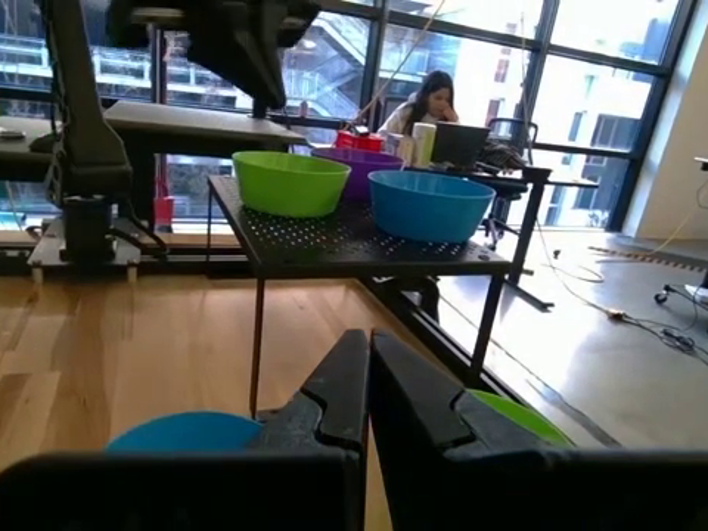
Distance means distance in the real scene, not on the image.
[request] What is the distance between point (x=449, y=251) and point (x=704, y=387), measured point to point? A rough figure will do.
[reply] about 2.74 m
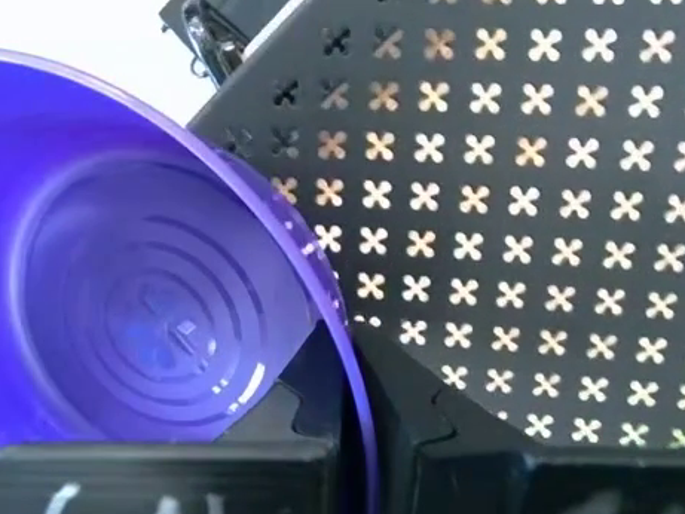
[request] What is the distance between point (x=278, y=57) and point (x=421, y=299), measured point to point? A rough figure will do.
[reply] about 0.07 m
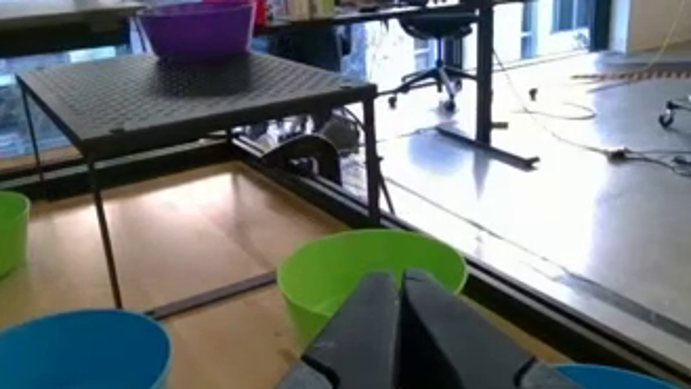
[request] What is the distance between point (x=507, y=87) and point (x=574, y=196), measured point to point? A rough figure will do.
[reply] about 1.91 m
